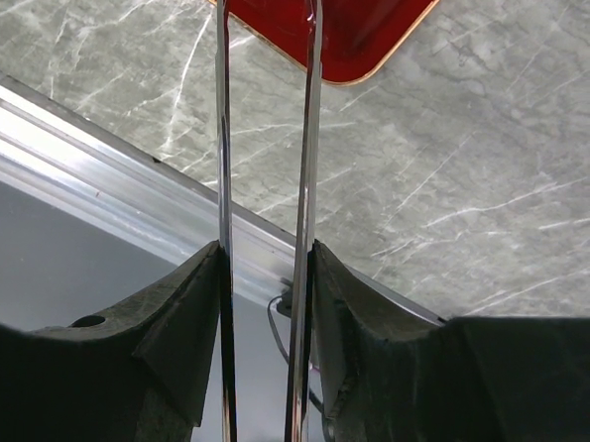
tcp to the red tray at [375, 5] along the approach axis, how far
16.7 centimeters

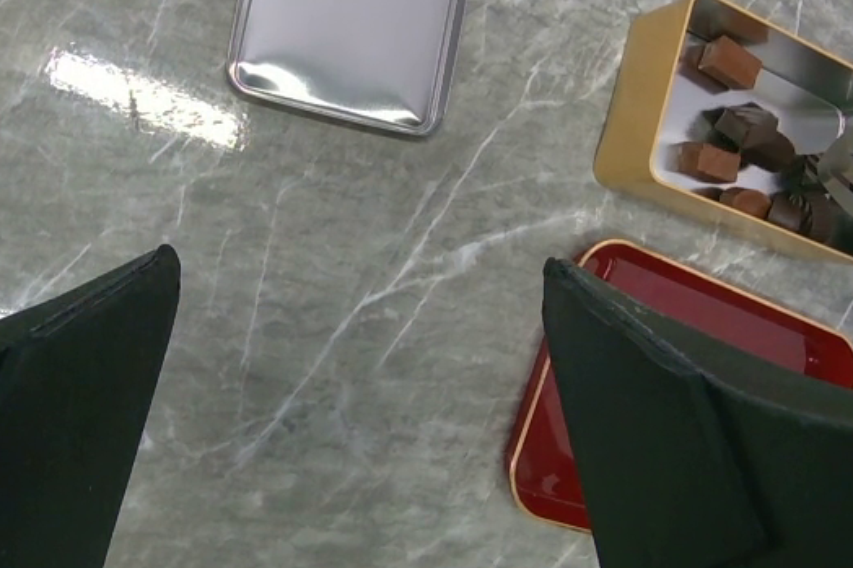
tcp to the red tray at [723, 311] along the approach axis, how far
12.7 centimeters

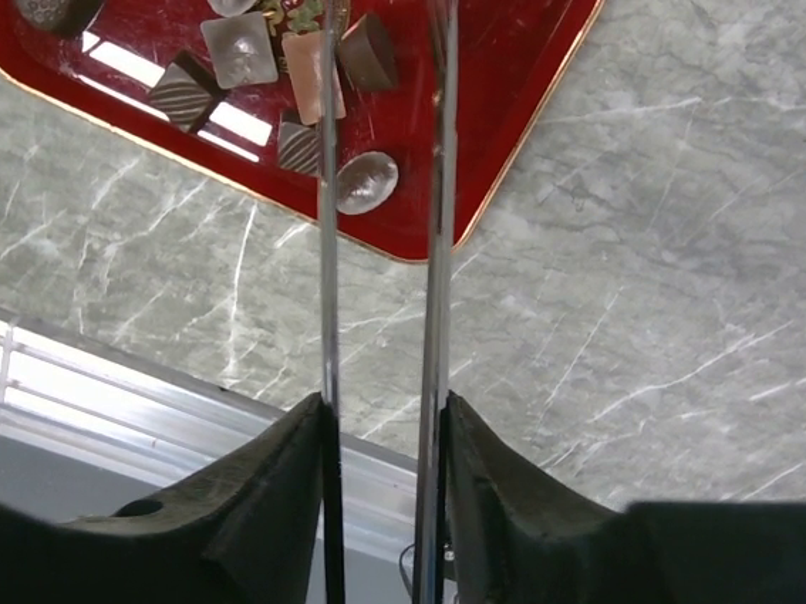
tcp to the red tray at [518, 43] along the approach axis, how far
18.6 centimeters

